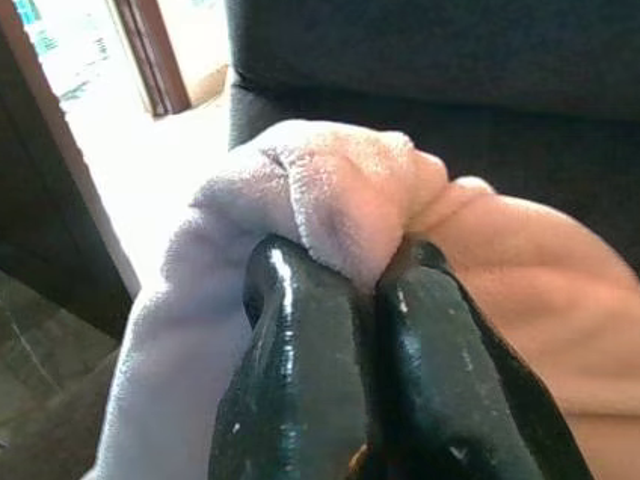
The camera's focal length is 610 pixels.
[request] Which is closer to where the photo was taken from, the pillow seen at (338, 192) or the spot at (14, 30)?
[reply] pillow seen at (338, 192)
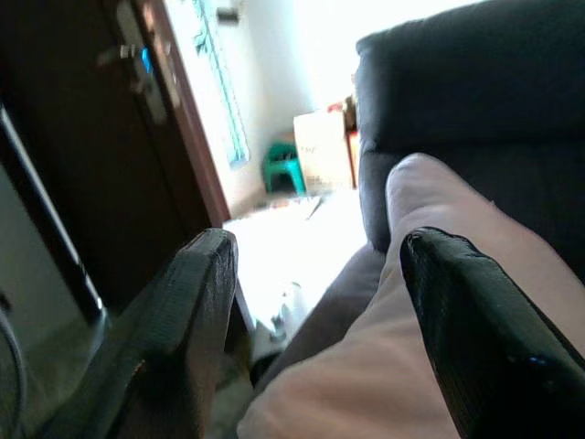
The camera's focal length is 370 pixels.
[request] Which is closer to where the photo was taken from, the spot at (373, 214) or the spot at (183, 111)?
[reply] spot at (373, 214)
